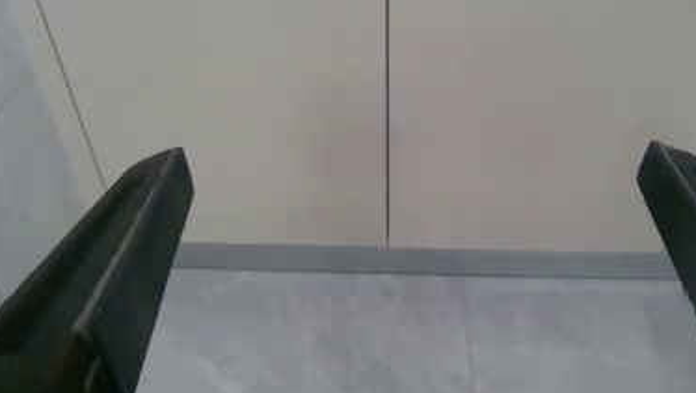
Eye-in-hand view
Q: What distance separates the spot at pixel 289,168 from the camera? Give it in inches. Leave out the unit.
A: 34.2
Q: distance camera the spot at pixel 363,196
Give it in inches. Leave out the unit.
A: 35.2
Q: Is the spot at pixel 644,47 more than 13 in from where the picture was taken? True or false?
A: true
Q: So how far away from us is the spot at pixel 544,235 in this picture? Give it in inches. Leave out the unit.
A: 36.0
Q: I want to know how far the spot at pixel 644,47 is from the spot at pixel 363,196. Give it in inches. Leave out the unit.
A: 16.5
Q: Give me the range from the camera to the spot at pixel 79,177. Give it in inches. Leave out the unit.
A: 35.7
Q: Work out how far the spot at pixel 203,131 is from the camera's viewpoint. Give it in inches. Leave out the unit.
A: 33.0
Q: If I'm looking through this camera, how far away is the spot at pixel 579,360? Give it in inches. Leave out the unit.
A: 36.3
